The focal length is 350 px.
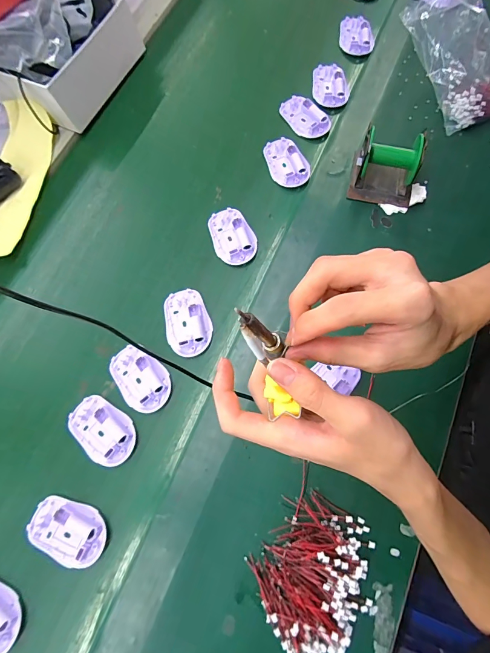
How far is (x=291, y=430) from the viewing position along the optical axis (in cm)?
22.3

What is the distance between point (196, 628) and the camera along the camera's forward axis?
0.417 m

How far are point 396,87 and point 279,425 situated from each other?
61.5 centimetres

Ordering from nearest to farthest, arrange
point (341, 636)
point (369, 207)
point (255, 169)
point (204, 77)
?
1. point (341, 636)
2. point (369, 207)
3. point (255, 169)
4. point (204, 77)

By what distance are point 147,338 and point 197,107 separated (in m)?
0.404

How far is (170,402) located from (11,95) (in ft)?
1.751

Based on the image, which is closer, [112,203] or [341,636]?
[341,636]

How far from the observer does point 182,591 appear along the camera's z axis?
0.426m

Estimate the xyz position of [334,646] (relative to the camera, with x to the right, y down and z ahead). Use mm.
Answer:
(99, 333, 378)

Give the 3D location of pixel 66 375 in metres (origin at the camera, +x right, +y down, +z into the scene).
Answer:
(-0.238, 0.063, 0.522)

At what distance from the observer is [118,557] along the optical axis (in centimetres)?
45.1

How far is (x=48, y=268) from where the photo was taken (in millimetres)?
552

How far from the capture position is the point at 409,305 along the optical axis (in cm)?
17.9

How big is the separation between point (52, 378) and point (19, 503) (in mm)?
152

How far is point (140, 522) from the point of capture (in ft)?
1.503

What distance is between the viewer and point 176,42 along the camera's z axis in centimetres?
61.1

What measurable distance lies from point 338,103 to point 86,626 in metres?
0.791

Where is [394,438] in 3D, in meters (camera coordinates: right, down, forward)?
(0.094, 0.067, 0.206)

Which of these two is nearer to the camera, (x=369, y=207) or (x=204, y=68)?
(x=369, y=207)

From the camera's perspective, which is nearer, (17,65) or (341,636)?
(341,636)

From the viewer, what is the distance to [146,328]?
510mm

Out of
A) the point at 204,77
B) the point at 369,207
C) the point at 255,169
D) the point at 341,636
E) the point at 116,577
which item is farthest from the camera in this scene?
the point at 204,77

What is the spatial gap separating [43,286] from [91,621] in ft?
1.372
